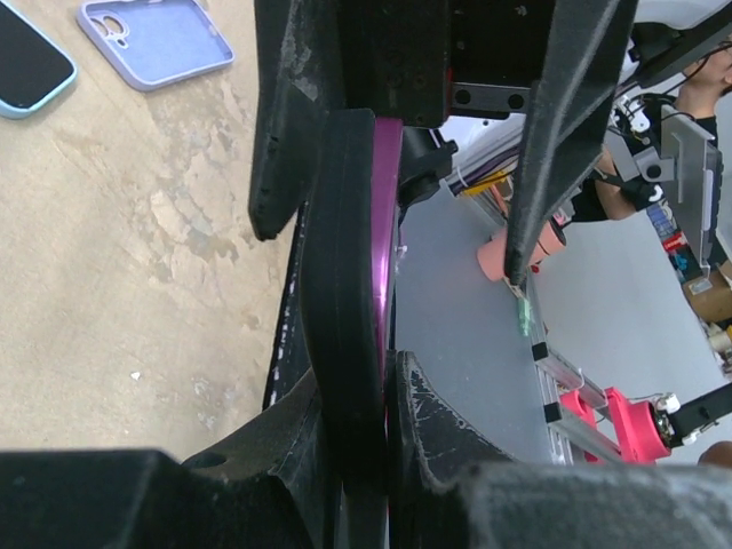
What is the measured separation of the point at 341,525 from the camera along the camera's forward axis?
107 millimetres

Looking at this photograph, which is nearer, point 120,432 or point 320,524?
point 320,524

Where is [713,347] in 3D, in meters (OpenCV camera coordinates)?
(1.729, 0.362, 2.322)

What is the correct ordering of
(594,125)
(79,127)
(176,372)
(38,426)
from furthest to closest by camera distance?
(79,127) > (176,372) > (38,426) > (594,125)

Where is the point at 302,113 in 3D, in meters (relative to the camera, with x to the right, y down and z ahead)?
(-0.019, -0.049, 0.152)

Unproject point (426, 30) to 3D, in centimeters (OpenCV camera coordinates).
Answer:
(2.1, -8.4, 16.9)

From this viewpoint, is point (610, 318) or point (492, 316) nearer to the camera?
point (492, 316)

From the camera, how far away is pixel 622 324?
8.273 feet

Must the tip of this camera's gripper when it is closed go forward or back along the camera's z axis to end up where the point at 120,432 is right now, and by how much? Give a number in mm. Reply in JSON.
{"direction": "forward", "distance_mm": 146}

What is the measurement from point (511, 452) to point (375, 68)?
0.587m

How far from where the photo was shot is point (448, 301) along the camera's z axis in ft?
2.228

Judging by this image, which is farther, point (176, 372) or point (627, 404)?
point (627, 404)

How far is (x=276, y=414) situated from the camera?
0.095 metres

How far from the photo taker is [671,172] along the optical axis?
798mm

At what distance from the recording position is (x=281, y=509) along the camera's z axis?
55 millimetres

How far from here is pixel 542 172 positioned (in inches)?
4.70

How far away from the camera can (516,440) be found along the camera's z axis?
26.20 inches

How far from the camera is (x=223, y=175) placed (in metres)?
0.456

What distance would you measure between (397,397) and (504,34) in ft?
0.464

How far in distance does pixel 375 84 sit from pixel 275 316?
27.9 centimetres

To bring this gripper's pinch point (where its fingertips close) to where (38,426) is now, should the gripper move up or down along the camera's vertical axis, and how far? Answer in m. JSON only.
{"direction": "down", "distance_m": 0.053}

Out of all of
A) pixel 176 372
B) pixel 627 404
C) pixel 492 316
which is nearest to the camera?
pixel 176 372

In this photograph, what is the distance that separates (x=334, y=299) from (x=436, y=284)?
60.1cm

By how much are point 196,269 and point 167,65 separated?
20.3cm

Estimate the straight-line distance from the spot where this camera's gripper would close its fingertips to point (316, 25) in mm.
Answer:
104

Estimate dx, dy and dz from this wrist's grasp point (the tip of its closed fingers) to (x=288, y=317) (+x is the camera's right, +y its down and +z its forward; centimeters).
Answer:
(-6.9, 1.1, 28.8)

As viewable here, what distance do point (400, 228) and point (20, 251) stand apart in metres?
0.444
